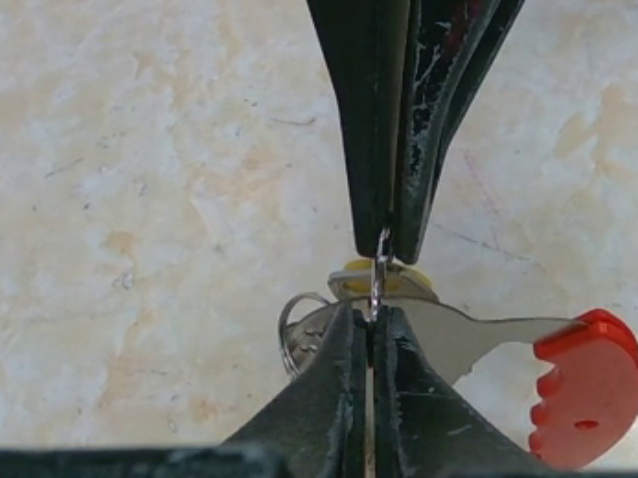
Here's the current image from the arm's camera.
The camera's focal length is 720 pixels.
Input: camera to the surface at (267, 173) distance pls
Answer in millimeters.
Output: Close to 381 millimeters.
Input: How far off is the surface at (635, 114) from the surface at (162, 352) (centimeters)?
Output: I get 24.9 centimeters.
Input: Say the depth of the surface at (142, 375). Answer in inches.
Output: Around 13.3 inches.
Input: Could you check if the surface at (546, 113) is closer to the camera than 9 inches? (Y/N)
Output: N
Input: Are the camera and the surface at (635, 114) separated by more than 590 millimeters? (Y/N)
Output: N
